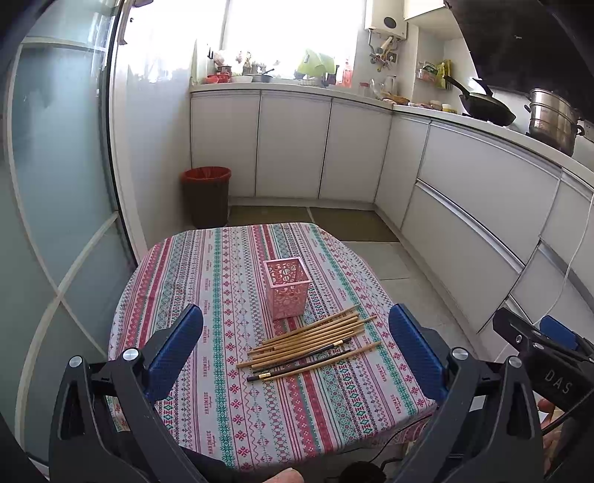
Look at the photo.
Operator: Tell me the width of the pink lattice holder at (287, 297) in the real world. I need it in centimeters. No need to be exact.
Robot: 8 cm
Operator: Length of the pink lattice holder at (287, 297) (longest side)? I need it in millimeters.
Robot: 118 mm
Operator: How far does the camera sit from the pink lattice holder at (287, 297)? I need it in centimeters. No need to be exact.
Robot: 42 cm
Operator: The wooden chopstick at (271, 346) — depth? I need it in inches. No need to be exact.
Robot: 15 in
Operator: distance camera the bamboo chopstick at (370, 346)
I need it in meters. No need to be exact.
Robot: 0.40 m
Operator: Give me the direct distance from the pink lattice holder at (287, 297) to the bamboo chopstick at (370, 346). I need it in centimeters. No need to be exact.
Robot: 19 cm
